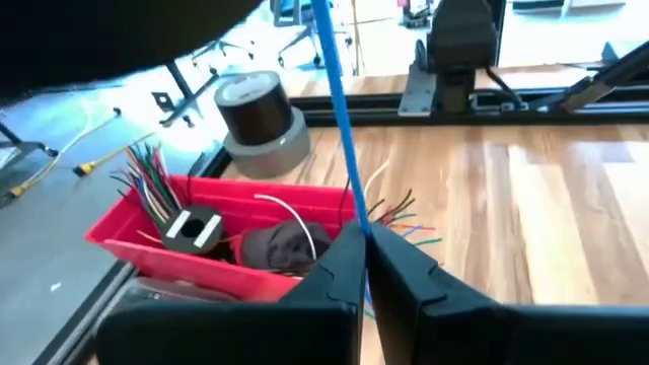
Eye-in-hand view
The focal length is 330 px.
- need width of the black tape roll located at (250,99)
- 93 mm.
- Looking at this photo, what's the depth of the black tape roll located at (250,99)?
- 438 mm.
